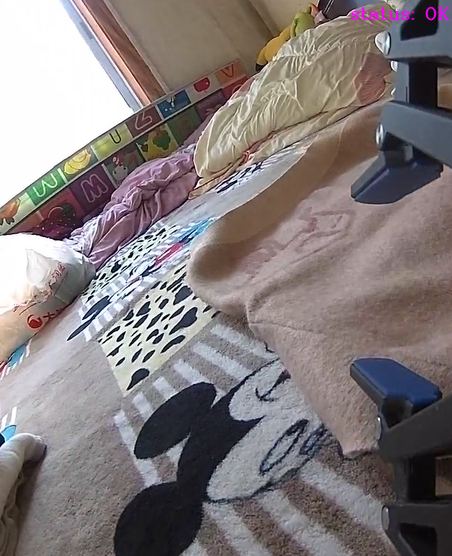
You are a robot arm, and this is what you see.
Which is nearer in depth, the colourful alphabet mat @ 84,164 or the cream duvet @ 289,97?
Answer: the cream duvet
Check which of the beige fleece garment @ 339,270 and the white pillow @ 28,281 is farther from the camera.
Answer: the white pillow
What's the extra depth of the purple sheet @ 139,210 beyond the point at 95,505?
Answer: 110.8 cm
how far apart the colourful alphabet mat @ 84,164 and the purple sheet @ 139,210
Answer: 49.6 cm
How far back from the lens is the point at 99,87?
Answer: 179.3 cm
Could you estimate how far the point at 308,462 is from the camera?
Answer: 18.0 cm
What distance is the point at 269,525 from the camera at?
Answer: 16.0 cm
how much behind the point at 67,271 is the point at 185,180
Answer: 37.0 cm
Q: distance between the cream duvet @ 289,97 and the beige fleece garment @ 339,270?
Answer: 91.3 cm
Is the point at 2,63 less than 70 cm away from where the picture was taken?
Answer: no
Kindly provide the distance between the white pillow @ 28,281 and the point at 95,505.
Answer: 88.2 cm
